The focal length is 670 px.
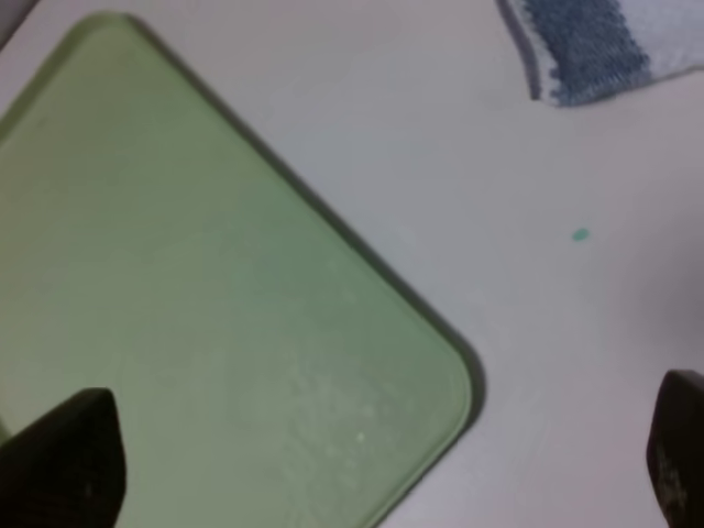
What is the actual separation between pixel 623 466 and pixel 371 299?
0.513 feet

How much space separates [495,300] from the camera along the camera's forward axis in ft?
1.203

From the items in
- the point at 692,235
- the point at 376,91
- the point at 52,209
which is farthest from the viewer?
the point at 52,209

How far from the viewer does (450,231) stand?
378 millimetres

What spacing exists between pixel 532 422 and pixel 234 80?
10.85 inches

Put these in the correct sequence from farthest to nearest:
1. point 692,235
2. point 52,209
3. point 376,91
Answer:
point 52,209 → point 376,91 → point 692,235

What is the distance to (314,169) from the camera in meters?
0.409

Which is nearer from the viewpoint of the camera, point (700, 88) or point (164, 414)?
point (700, 88)

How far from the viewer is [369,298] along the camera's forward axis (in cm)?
38.8

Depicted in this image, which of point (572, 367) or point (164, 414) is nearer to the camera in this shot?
point (572, 367)

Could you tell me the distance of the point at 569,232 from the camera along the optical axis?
35.8 cm

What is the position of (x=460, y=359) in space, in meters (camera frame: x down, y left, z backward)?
(0.053, -0.059, -0.362)

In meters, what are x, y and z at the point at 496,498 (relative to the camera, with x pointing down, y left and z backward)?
(0.126, -0.077, -0.357)

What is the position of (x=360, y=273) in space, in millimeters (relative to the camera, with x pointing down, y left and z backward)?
(7, -5, -391)

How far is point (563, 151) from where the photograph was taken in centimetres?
36.3

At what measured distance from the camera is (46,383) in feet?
1.498

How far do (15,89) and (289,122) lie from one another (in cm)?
22.7

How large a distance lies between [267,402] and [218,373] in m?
0.038

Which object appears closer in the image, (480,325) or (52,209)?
(480,325)

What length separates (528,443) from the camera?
354mm

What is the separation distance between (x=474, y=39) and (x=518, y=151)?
7.1cm

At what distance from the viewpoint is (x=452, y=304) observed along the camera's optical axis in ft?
1.227

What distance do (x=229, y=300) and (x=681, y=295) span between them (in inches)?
10.00
